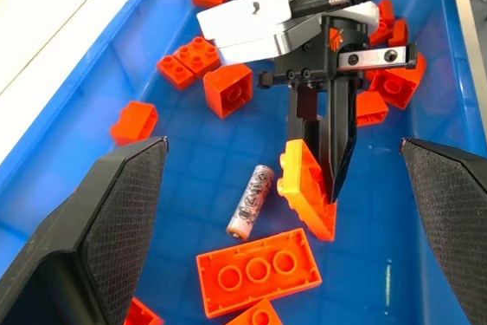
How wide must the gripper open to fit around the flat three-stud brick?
~0.027 meters
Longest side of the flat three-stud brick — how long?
~0.057 meters
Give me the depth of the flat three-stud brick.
~0.167 meters
